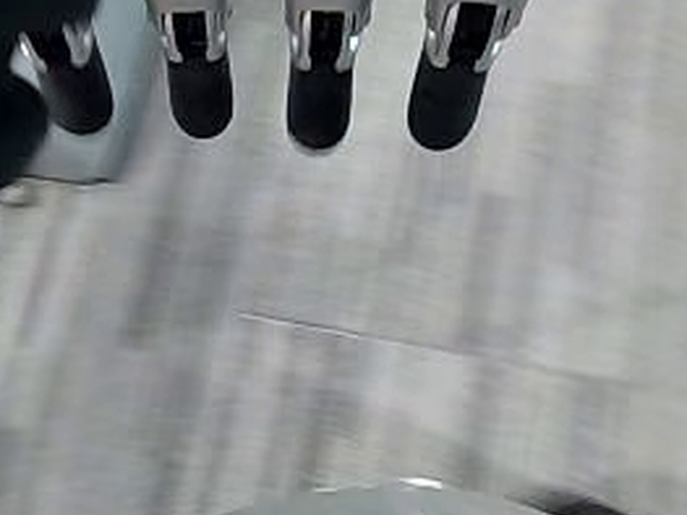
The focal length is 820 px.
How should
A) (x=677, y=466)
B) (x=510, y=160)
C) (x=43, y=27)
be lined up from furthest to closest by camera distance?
1. (x=510, y=160)
2. (x=677, y=466)
3. (x=43, y=27)

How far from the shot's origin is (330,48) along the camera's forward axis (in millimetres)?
173

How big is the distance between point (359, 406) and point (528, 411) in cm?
12.4

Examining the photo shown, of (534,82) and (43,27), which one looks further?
(534,82)

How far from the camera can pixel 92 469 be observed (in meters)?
0.678

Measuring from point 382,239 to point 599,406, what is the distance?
8.09 inches

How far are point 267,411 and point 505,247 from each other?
0.224 metres

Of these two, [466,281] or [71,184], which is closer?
[466,281]

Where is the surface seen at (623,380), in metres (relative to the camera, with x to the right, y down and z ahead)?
(0.191, 0.086, 0.592)

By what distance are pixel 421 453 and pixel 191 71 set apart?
1.561 ft

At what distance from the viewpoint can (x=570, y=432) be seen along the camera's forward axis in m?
0.590

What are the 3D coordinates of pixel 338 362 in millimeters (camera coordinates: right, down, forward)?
(-5, 82, 651)

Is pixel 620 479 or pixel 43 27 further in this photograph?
pixel 620 479

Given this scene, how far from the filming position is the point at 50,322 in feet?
2.414

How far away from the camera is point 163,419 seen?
676 millimetres

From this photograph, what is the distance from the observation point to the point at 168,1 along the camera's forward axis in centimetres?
16.2

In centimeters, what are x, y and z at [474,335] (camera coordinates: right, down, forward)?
(9.6, 5.9, 62.9)

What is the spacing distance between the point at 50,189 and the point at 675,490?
23.21 inches

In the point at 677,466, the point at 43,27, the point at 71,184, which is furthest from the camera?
the point at 71,184

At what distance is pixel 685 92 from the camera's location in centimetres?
64.8

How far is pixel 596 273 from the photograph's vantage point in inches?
24.46

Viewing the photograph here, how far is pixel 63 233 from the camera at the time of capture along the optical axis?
0.763 meters

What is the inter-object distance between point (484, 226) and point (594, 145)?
0.323 ft
